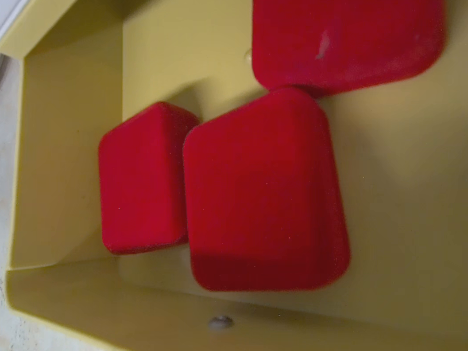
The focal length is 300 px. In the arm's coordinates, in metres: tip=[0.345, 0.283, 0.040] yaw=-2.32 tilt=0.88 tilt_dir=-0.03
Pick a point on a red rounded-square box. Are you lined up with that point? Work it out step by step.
Red rounded-square box: pixel (263, 196)
Spot straight below the gripper: (232, 341)
Error right in the picture ≈ 0.014 m
Error up in the picture ≈ 0.042 m
Picture right, in the arm's axes = (cos(yaw), sin(yaw)) = (cos(-2.32), sin(-2.32)) = (-0.681, -0.732)
Picture up, in the arm's axes = (-sin(yaw), cos(yaw)) = (0.732, -0.681)
Move = error right · picture right + error up · picture up = 0.014 · (-0.681, -0.732) + 0.042 · (0.732, -0.681) = (0.021, -0.039) m
New position = tip + move = (0.345, 0.283) + (0.021, -0.039) = (0.366, 0.244) m
Length of the move = √(0.021² + (-0.039)²) = 0.044 m
Lined up (within 0.02 m)? 0.044 ≥ 0.02, so no
